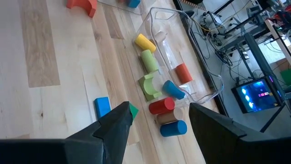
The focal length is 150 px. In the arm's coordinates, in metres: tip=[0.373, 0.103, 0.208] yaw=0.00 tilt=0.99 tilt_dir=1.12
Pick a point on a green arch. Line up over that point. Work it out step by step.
Green arch: at (149, 86)
Spot straight below the gripper: (90, 139)
Gap right in the image ~ 0.121 m
Gap up in the image ~ 0.134 m
Image right, in the arm's axes = (cos(yaw), sin(yaw)) = (cos(0.00), sin(0.00)) = (1.000, 0.000)
Image up, in the arm's axes = (-sin(yaw), cos(yaw)) = (0.000, 1.000)
Move = gap right * image right + gap up * image up = 0.121 * (1.000, 0.000) + 0.134 * (0.000, 1.000) = (0.121, 0.134) m
Goal = tip + move = (0.373, 0.103) + (0.121, 0.134) = (0.494, 0.237) m
Length of the move = sqrt(0.121**2 + 0.134**2) = 0.181 m
Lined up before the move (within 0.02 m)? 0.181 >= 0.02, so no
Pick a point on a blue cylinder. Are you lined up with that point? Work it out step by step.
Blue cylinder: at (172, 129)
Spot straight below the gripper: (90, 139)
Gap right in the image ~ 0.166 m
Gap up in the image ~ 0.029 m
Image right, in the arm's axes = (cos(yaw), sin(yaw)) = (cos(0.00), sin(0.00)) = (1.000, 0.000)
Image up, in the arm's axes = (-sin(yaw), cos(yaw)) = (0.000, 1.000)
Move = gap right * image right + gap up * image up = 0.166 * (1.000, 0.000) + 0.029 * (0.000, 1.000) = (0.166, 0.029) m
Goal = tip + move = (0.373, 0.103) + (0.166, 0.029) = (0.539, 0.132) m
Length of the move = sqrt(0.166**2 + 0.029**2) = 0.169 m
Lined up (within 0.02 m)? 0.169 >= 0.02, so no
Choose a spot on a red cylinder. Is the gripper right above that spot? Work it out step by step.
Red cylinder: at (161, 105)
Spot straight below the gripper: (90, 139)
Gap right in the image ~ 0.133 m
Gap up in the image ~ 0.076 m
Image right, in the arm's axes = (cos(yaw), sin(yaw)) = (cos(0.00), sin(0.00)) = (1.000, 0.000)
Image up, in the arm's axes = (-sin(yaw), cos(yaw)) = (0.000, 1.000)
Move = gap right * image right + gap up * image up = 0.133 * (1.000, 0.000) + 0.076 * (0.000, 1.000) = (0.133, 0.076) m
Goal = tip + move = (0.373, 0.103) + (0.133, 0.076) = (0.506, 0.179) m
Length of the move = sqrt(0.133**2 + 0.076**2) = 0.153 m
Lined up (within 0.02 m)? 0.153 >= 0.02, so no
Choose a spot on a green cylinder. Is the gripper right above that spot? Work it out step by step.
Green cylinder: at (148, 60)
Spot straight below the gripper: (90, 139)
Gap right in the image ~ 0.108 m
Gap up in the image ~ 0.201 m
Image right, in the arm's axes = (cos(yaw), sin(yaw)) = (cos(0.00), sin(0.00)) = (1.000, 0.000)
Image up, in the arm's axes = (-sin(yaw), cos(yaw)) = (0.000, 1.000)
Move = gap right * image right + gap up * image up = 0.108 * (1.000, 0.000) + 0.201 * (0.000, 1.000) = (0.108, 0.201) m
Goal = tip + move = (0.373, 0.103) + (0.108, 0.201) = (0.481, 0.304) m
Length of the move = sqrt(0.108**2 + 0.201**2) = 0.228 m
Lined up (within 0.02 m)? 0.228 >= 0.02, so no
